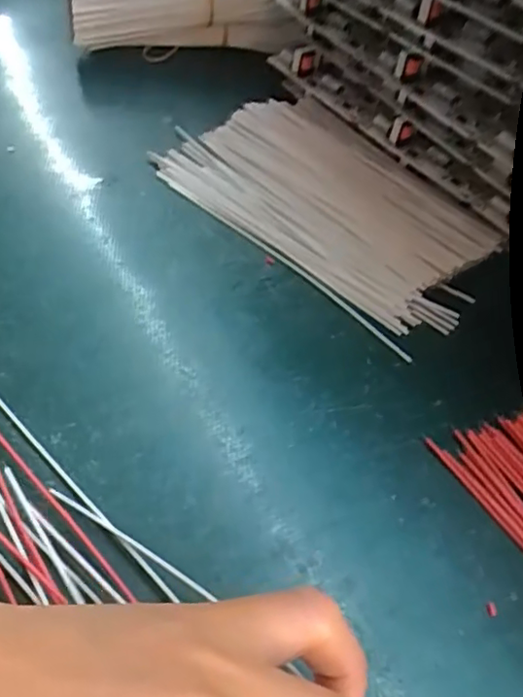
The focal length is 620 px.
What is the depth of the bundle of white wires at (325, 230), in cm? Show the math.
Endpoints: (178, 128), (454, 329)
Physical size ≈ 15.4 cm
Size in the image = √((454 - 178)² + (329 - 128)²) = 341 px
Depth = focal length · physical size / size in the image = 620 · 15.4 / 341 = 28.0 cm
